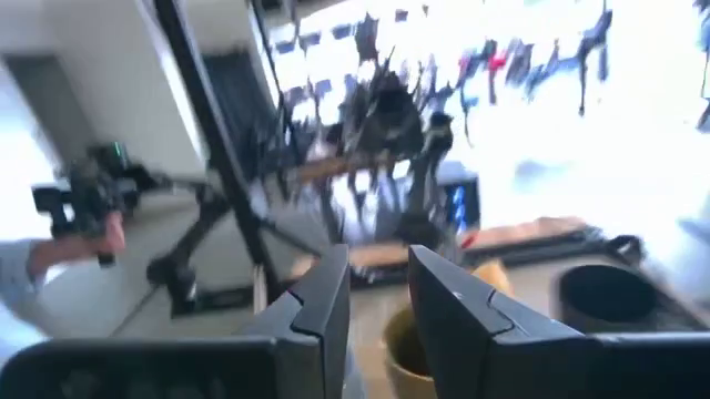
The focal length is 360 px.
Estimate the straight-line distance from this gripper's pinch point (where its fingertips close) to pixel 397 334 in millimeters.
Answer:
263

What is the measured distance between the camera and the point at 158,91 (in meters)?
3.604

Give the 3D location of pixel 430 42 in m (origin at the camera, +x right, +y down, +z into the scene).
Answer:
(0.865, -1.729, 4.007)

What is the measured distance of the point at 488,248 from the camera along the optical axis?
2.695 ft

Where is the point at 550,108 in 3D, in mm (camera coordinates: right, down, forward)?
(2312, -1050, 4196)

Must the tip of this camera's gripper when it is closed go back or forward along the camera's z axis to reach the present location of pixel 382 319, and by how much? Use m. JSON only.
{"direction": "forward", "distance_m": 0.603}

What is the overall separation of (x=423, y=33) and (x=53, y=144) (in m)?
3.964

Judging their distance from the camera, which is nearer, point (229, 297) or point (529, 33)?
point (229, 297)

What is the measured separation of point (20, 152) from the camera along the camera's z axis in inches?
126.46

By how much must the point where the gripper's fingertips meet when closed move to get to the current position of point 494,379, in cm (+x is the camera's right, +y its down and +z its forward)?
(1.3, 1.2, -4.9)

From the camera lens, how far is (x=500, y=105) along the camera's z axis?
425.7 centimetres

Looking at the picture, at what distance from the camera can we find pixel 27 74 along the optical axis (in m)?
3.340

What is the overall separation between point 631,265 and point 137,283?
3.320 metres

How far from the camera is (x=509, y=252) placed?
792 millimetres

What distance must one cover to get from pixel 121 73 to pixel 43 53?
702 millimetres

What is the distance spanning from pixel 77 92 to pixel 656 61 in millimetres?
5896

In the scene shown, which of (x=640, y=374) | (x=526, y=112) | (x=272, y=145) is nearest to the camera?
(x=640, y=374)

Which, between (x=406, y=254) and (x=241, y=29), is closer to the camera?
(x=406, y=254)

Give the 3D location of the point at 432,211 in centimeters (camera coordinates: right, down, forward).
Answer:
(16.6, 2.8, 76.1)

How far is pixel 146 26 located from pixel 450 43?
310.4cm

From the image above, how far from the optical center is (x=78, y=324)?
259.2 cm

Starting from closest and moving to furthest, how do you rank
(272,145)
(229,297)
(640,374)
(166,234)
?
(640,374) → (229,297) → (272,145) → (166,234)

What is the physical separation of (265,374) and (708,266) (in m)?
2.400

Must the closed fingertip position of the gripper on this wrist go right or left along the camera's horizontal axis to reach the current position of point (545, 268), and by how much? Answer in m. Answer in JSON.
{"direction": "right", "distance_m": 0.379}

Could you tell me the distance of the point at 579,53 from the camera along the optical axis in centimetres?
387.2

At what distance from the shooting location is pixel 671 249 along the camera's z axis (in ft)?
6.087

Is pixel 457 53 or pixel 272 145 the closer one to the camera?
pixel 272 145
